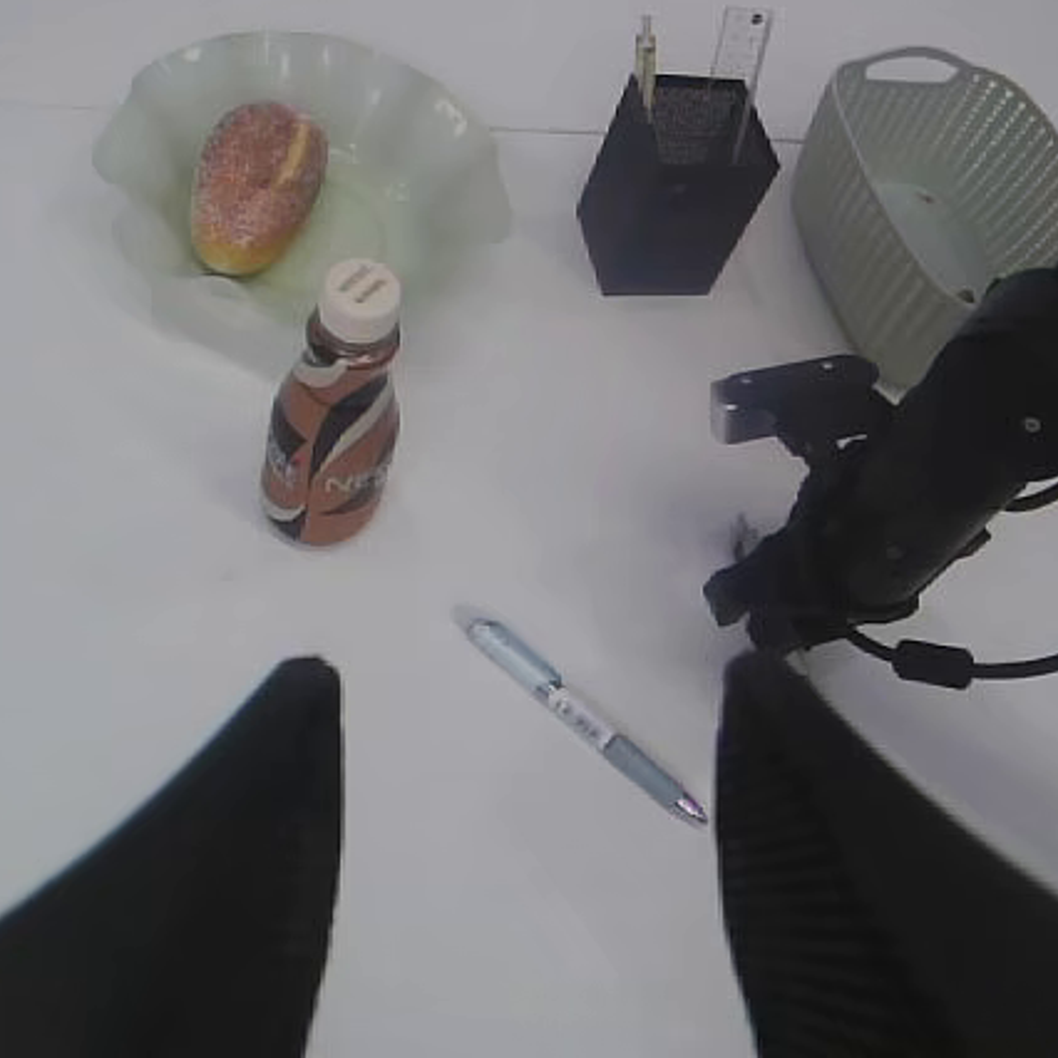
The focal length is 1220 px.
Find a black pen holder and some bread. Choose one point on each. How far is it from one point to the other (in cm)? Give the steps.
Black pen holder: at (671, 194), depth ≈ 66.2 cm
Bread: at (264, 157), depth ≈ 64.3 cm
Offset in the image plane ≈ 21.7 cm
Depth offset = 66.2 - 64.3 = 1.9 cm
Total distance = √(offset in the image plane² + depth offset²) = √(21.7² + 1.9²) = 21.8 cm
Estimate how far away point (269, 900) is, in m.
0.090
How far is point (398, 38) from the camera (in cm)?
81.2
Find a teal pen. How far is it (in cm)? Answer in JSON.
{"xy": [500, 646], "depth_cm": 57.5}
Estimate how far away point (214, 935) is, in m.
0.076
